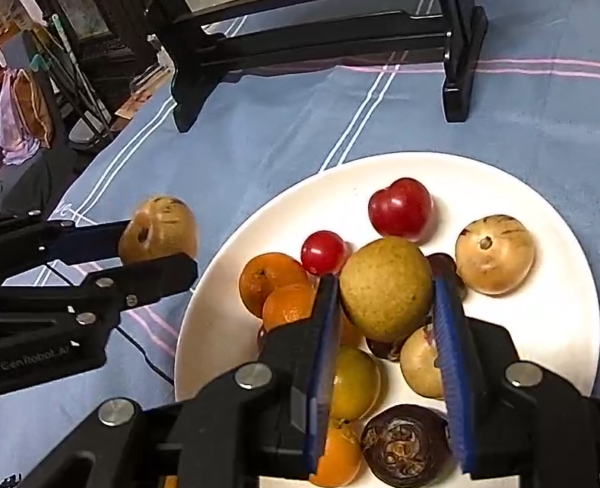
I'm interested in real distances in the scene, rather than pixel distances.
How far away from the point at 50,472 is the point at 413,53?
0.47m

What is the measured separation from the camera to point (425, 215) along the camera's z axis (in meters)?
0.28

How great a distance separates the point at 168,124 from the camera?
0.57m

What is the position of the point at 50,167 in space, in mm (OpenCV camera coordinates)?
(-1125, -287, 1855)

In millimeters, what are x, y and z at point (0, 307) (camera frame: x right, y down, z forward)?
(-115, 28, 151)

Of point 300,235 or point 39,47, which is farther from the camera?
point 39,47

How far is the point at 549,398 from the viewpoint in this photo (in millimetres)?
68

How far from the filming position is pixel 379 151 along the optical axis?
1.248ft

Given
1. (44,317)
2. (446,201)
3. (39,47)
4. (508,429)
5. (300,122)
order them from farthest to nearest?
1. (39,47)
2. (300,122)
3. (446,201)
4. (44,317)
5. (508,429)

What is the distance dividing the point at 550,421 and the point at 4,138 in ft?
8.18

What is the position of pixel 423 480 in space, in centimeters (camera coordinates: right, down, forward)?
(5.3, 11.6, 20.0)

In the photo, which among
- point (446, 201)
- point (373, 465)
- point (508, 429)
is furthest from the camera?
point (446, 201)

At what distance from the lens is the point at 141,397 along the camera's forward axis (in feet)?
1.11

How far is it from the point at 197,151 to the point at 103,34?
54.70 inches

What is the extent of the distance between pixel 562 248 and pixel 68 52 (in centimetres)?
206.2

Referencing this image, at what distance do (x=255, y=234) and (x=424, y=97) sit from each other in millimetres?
197

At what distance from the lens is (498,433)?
2.69 inches

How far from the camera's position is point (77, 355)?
0.488 ft

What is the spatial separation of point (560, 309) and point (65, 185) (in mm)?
2112

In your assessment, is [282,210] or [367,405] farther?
[282,210]

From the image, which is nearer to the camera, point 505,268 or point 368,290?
point 368,290

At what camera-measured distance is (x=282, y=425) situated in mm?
77

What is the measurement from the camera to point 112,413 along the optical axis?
0.07 m
